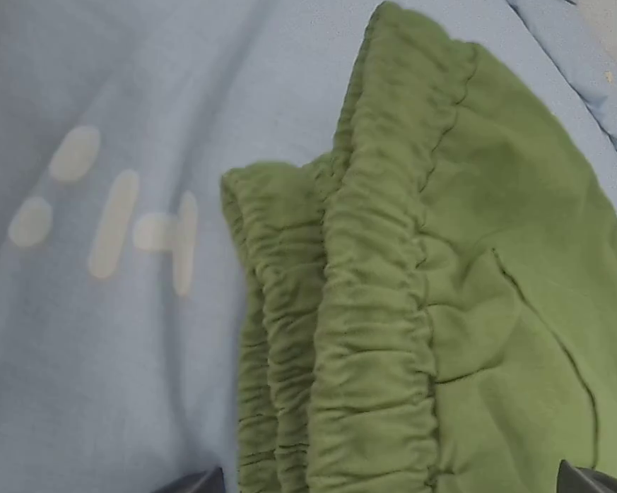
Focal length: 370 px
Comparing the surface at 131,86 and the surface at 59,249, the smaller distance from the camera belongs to the surface at 59,249.
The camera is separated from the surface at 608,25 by 1.110m.
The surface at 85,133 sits 0.092m from the camera.
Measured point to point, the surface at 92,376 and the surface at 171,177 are 0.054m apart.
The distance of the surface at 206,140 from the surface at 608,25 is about 1.866m.
